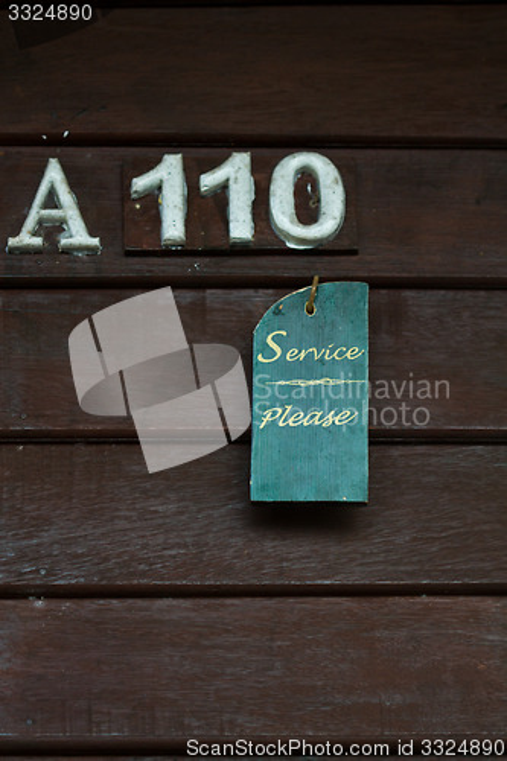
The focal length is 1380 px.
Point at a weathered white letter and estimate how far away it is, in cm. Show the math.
Pixel: (55, 216)
Endpoints: (51, 159), (61, 250)
Size in the image = √((61 - 51)² + (250 - 159)²) = 92 px
True size ≈ 7.1 cm
Distance from the camera = focal length × true size / size in the image = 1380 × 7.1 / 92 = 106.5 cm
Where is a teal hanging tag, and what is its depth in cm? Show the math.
Pixel: (312, 398)
Endpoints: (303, 501), (315, 279)
Size in the image = √((315 - 303)² + (501 - 279)²) = 222 px
True size ≈ 16.6 cm
Distance from the camera = focal length × true size / size in the image = 1380 × 16.6 / 222 = 103.2 cm
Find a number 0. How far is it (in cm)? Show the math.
Pixel: (288, 203)
Endpoints: (306, 152), (306, 247)
Size in the image = 247 - 152 = 95 px
True size ≈ 7.3 cm
Distance from the camera = focal length × true size / size in the image = 1380 × 7.3 / 95 = 106.0 cm
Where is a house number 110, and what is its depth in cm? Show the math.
Pixel: (245, 195)
Endpoints: (131, 192), (344, 203)
Size in the image = √((344 - 131)² + (203 - 192)²) = 213 px
True size ≈ 16.5 cm
Distance from the camera = focal length × true size / size in the image = 1380 × 16.5 / 213 = 106.9 cm
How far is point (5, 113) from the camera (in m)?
1.093
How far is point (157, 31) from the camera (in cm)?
110.4
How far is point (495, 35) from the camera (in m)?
1.105
